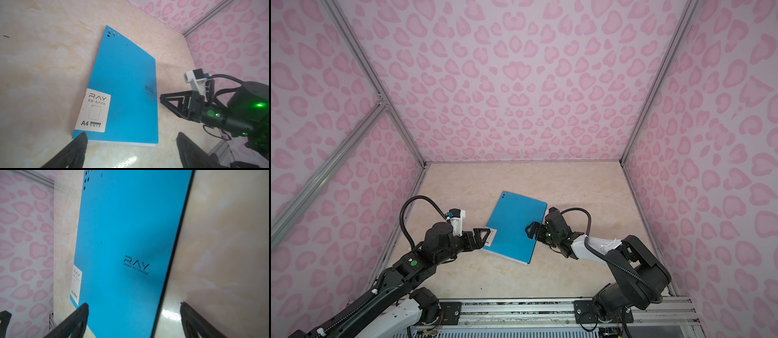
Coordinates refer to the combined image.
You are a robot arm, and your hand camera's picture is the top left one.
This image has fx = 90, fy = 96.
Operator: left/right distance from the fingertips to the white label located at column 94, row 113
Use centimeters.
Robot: 7.8 cm to the left
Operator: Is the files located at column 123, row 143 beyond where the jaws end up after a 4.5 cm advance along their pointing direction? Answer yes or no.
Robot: yes
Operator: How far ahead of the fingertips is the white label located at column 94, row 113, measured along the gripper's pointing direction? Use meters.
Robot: 0.092 m
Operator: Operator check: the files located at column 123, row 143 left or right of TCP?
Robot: left
